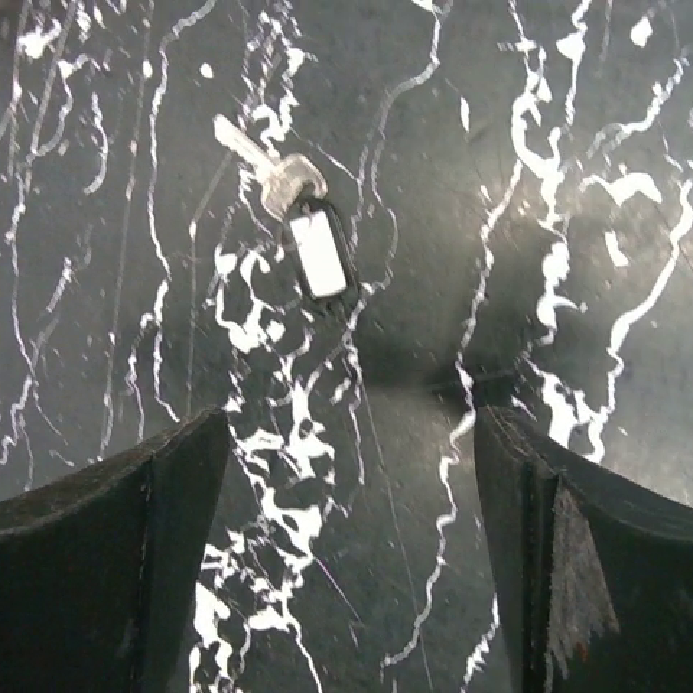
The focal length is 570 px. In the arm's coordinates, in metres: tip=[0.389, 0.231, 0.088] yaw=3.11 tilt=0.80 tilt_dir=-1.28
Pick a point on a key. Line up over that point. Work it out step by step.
Key: pixel (288, 176)
Going straight down, the gripper lands at: (412, 373)
Offset right in the image ≈ -0.048 m
Offset up in the image ≈ 0.075 m
Image right, in the arm's axes = (cos(yaw), sin(yaw)) = (cos(3.11), sin(3.11)) = (-1.000, 0.032)
Image up, in the arm's axes = (-sin(yaw), cos(yaw)) = (-0.032, -1.000)
Move = offset right * image right + offset up * image up = -0.048 * (-1.000, 0.032) + 0.075 * (-0.032, -1.000) = (0.046, -0.077) m
New position = tip + move = (0.389, 0.231) + (0.046, -0.077) = (0.435, 0.154) m
Distance to move = sqrt(0.046^2 + (-0.077)^2) = 0.090 m
Lined up before moving (within 0.02 m)? 0.090 >= 0.02, so no
